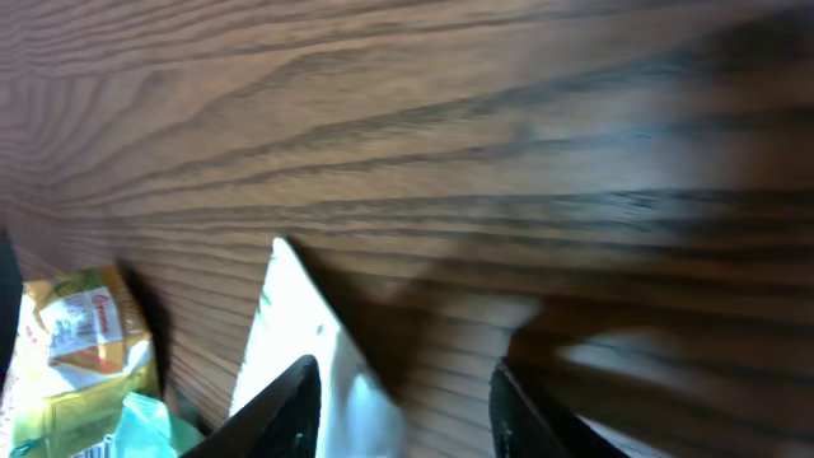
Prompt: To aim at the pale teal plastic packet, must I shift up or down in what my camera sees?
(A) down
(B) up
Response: A

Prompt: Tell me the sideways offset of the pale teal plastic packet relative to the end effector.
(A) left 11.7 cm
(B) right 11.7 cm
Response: A

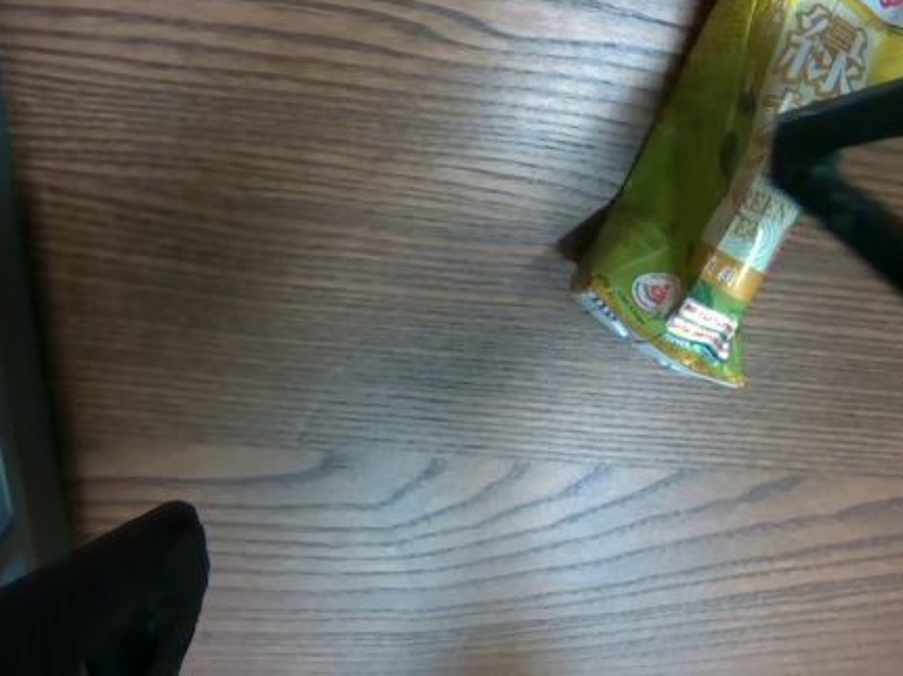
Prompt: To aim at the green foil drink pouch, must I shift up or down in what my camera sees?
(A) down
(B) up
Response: B

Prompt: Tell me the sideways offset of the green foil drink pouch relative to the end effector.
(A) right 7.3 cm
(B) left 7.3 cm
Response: A

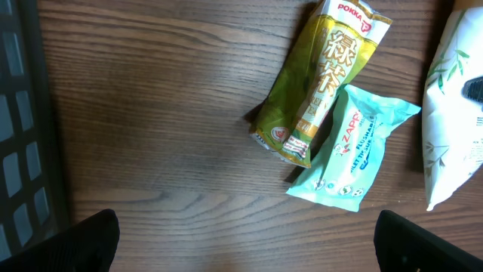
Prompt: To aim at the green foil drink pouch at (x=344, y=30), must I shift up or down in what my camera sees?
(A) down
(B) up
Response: B

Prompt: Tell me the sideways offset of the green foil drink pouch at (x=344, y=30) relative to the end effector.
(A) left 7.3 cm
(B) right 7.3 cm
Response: B

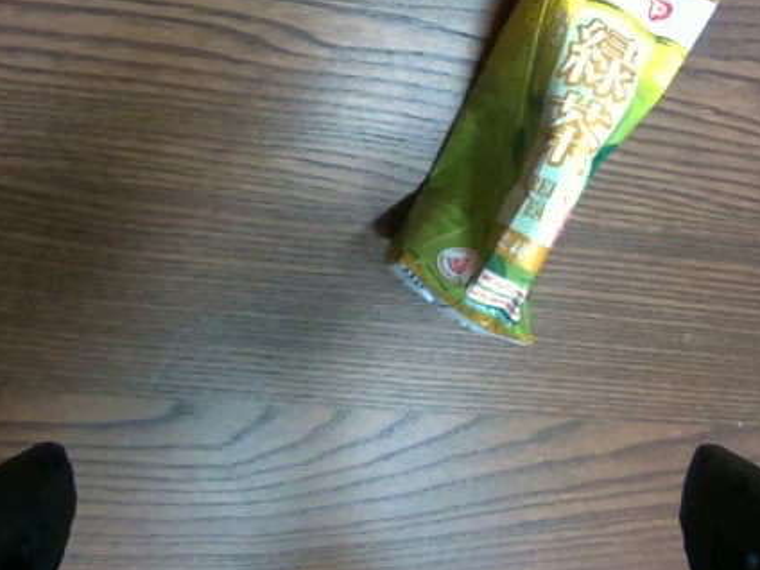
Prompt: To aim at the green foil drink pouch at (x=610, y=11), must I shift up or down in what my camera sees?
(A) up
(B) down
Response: A

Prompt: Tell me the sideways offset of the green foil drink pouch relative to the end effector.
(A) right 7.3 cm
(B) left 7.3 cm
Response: A

